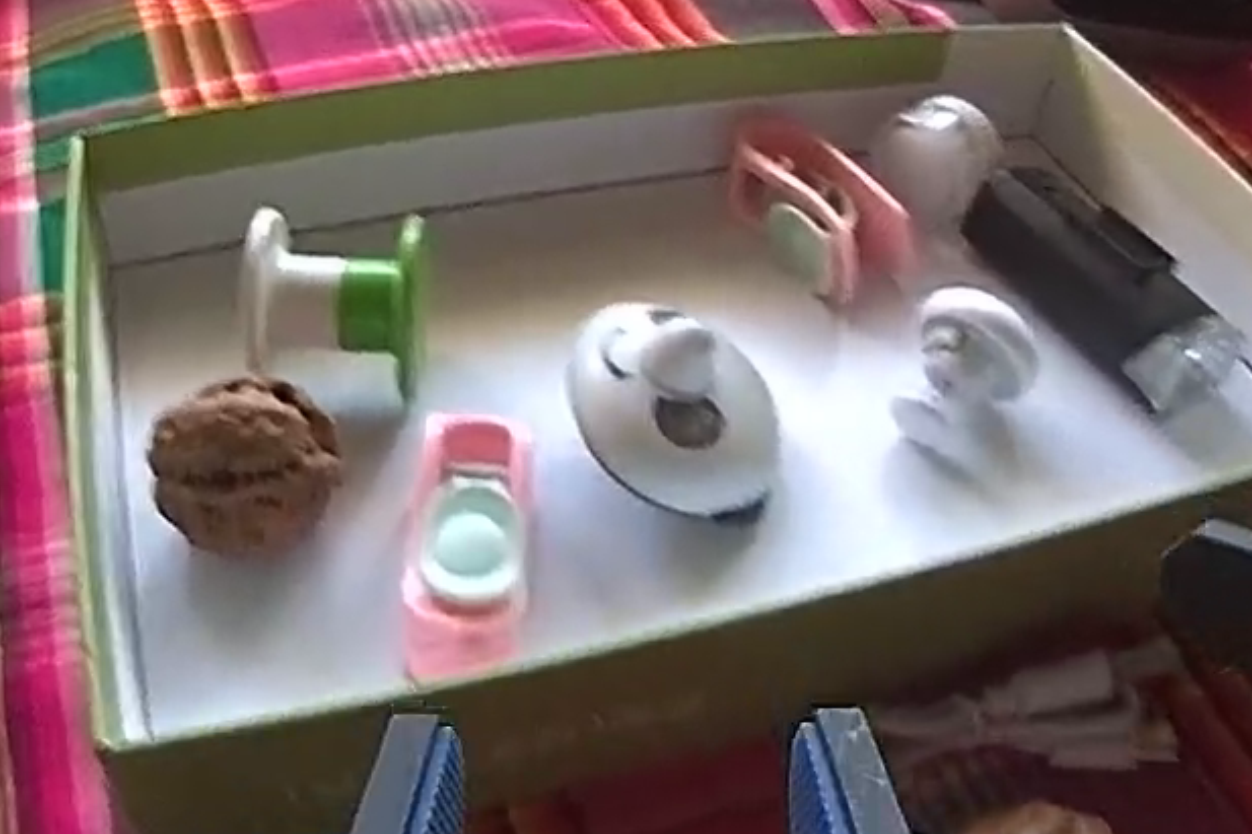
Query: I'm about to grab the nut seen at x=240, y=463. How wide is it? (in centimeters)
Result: 2.9 cm
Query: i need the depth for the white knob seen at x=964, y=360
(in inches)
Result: 8.9 in
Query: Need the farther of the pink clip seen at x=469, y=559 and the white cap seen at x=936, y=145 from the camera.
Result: The white cap
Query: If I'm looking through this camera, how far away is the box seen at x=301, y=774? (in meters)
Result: 0.150 m
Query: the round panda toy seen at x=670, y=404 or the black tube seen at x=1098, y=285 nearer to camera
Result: The round panda toy
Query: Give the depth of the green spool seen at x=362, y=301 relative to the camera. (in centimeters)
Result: 21.3 cm
